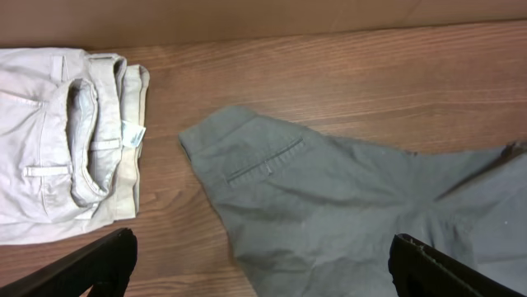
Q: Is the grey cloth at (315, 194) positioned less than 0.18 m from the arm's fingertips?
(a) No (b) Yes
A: (a) No
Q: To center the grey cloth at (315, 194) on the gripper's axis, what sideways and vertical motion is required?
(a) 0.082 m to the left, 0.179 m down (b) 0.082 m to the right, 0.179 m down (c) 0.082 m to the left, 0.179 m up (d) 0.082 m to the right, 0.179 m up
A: (b) 0.082 m to the right, 0.179 m down
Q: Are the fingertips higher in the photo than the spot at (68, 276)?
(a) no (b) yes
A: (b) yes
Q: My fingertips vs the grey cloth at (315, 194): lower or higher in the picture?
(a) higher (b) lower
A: (b) lower
